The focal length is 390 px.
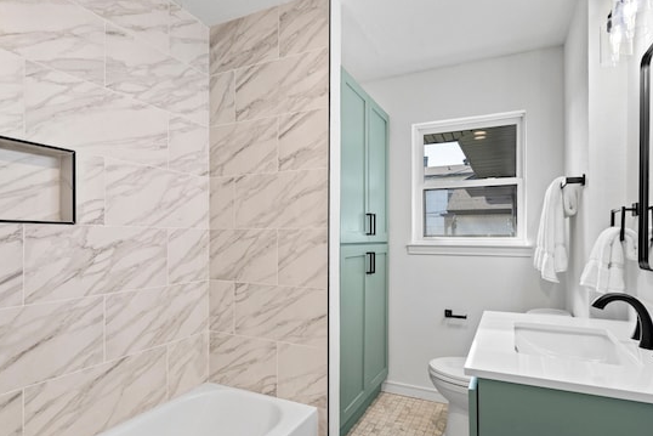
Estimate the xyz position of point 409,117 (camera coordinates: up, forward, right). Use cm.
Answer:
(74, 289, 62)

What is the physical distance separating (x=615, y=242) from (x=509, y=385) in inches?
33.0

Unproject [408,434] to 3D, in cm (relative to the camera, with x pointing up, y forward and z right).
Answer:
(-129, 224, 49)

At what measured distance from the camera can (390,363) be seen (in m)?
2.88

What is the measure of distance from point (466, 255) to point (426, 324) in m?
0.58

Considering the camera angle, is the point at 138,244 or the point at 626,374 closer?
the point at 626,374

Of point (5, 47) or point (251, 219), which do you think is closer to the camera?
point (5, 47)

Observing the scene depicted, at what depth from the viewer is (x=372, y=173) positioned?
2.61 meters

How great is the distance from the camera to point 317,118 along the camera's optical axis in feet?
6.45

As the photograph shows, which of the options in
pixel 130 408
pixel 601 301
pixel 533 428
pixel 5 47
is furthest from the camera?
pixel 130 408

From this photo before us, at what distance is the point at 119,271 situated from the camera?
1772mm

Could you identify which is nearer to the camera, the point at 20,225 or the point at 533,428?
the point at 533,428

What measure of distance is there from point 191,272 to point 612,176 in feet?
6.86

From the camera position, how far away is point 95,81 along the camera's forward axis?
5.60ft

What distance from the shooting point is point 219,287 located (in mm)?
2220

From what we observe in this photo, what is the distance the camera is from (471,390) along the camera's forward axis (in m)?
1.03

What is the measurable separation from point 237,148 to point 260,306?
87 cm

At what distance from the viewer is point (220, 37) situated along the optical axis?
2.29m

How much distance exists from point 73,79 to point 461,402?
2.32 m

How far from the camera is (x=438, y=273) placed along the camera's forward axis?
2723 mm

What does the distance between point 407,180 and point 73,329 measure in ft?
7.17

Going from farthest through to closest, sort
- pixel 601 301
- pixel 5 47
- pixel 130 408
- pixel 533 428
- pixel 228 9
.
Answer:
pixel 228 9, pixel 130 408, pixel 5 47, pixel 601 301, pixel 533 428

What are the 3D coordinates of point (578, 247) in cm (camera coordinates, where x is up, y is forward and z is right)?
(-15, 197, 132)
